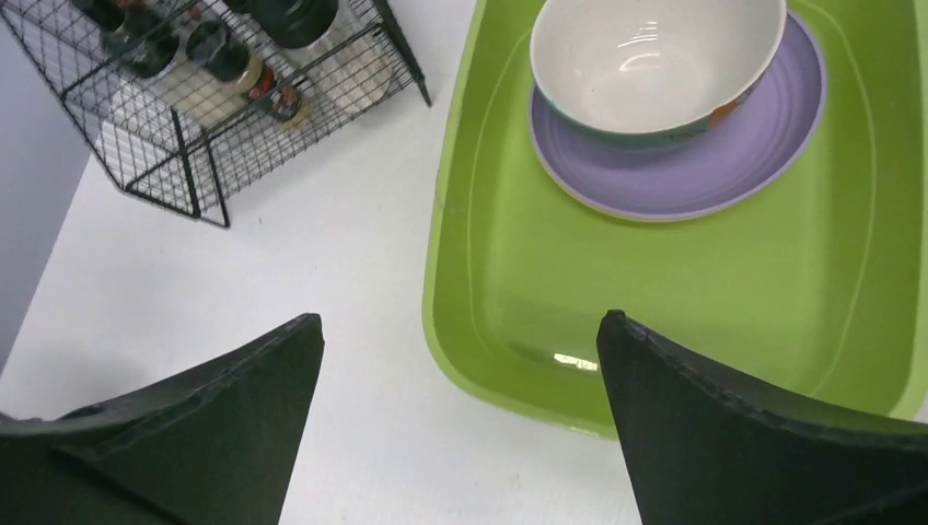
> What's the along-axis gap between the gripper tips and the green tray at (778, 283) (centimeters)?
11.9 centimeters
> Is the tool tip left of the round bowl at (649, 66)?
Yep
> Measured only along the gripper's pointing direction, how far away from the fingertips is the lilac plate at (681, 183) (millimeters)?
184 millimeters
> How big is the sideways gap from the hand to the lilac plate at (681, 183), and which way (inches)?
Right: 6.3 inches
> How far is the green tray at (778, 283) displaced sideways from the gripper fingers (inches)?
Right: 8.7 inches
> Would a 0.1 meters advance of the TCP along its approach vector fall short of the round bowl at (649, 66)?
Yep
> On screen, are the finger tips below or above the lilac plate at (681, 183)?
Below
